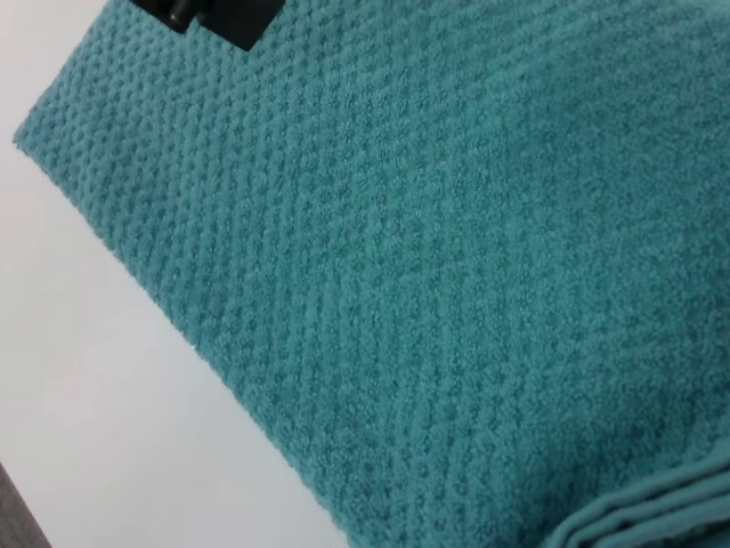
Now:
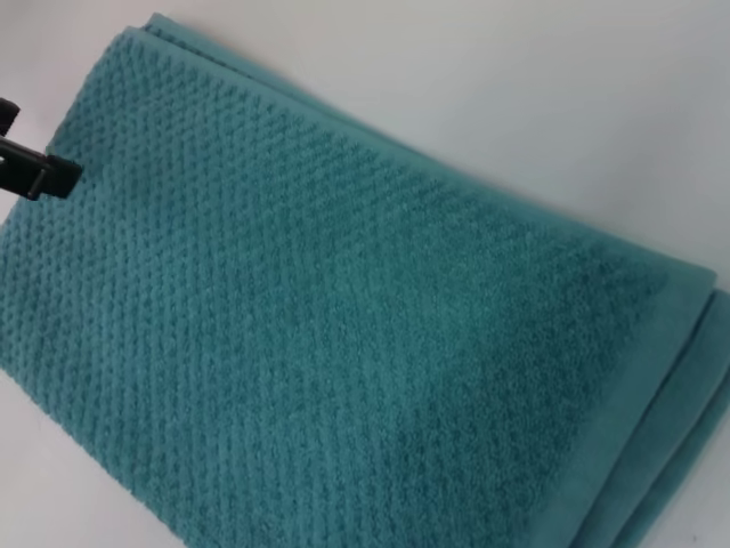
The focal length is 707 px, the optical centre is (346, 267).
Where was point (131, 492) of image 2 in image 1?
[196, 347]
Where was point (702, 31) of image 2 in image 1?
out of view
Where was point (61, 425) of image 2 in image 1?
[124, 263]
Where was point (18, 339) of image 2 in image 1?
[87, 162]
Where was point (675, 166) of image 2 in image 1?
out of view
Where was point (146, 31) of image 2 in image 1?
out of view
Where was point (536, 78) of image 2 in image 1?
out of view
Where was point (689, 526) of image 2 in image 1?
out of view
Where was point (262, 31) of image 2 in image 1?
out of view
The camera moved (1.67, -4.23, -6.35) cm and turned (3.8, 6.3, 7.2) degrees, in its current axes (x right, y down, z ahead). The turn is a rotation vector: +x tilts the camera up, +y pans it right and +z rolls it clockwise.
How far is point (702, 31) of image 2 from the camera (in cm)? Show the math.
Same point in image 1: out of view, so can't triangulate
Estimated depth ~ 26.3 cm
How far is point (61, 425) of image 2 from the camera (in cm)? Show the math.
Same point in image 1: (124, 263)
Lens distortion: small
Without the rotation = (124, 263) rotated by (-3.8, -6.3, -7.2) degrees = (39, 345)
Parallax in y = 345 - 425 = -80 px
Pixels from centre = 345 - 267 = 78 px
Depth = (focal length * move down - pixels from centre * move ahead) / parallax = (707 * (-4.23) - 78 * (-6.35)) / (-80) = (-2990.61 - (-495.3)) / (-80) = -2495.31 / (-80) = 31.2 cm
